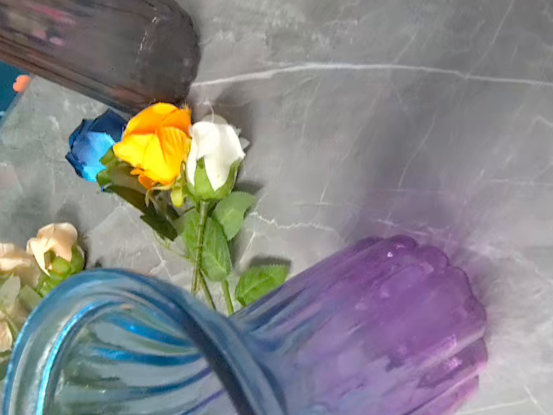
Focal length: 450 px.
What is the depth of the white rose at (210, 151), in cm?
34.4
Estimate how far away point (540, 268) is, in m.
0.248
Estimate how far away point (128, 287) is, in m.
0.106
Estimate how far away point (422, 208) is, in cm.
28.5
